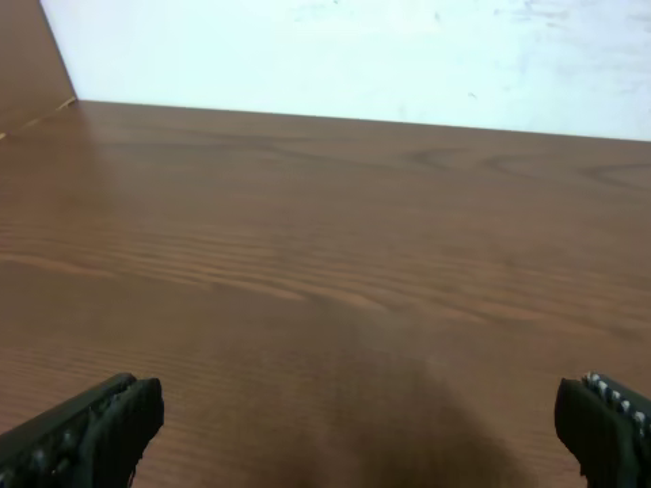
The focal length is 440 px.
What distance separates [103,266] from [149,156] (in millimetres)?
205

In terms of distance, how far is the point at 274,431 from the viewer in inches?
10.05

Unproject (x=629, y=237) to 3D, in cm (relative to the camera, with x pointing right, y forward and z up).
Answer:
(28.0, 38.0, 0.6)

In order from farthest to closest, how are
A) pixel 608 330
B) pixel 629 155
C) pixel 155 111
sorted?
1. pixel 155 111
2. pixel 629 155
3. pixel 608 330

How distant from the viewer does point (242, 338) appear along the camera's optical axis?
312mm

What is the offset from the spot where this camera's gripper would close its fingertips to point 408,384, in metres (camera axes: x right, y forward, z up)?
(0.045, 0.179, -0.055)

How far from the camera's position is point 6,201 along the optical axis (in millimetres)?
474

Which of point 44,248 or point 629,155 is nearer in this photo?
point 44,248

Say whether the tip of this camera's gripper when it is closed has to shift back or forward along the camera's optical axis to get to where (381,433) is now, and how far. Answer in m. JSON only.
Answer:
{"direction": "forward", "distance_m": 0.155}

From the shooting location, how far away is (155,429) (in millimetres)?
92

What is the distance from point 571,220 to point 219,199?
1.146 ft

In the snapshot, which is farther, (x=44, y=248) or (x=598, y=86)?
(x=598, y=86)

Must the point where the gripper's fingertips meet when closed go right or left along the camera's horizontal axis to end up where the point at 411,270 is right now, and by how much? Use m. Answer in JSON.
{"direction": "right", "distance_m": 0.064}

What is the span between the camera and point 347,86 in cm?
59.0

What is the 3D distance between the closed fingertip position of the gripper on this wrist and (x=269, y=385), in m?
0.20

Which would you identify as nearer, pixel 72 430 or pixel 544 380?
pixel 72 430

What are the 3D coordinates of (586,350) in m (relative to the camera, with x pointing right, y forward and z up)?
(0.179, 0.286, -0.073)

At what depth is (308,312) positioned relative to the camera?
0.33 metres

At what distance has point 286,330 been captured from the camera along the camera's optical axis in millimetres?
315

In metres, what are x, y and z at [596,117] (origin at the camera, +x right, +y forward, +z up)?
(0.347, 0.535, 0.163)

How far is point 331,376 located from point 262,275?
11.3 cm

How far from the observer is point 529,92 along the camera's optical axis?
53.8 cm

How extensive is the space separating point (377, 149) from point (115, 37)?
400 millimetres

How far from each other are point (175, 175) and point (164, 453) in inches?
12.82

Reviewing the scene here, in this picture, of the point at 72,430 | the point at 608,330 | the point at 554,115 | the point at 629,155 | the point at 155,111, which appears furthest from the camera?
the point at 155,111

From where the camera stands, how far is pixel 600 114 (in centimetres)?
53.1

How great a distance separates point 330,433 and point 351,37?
1.563 ft
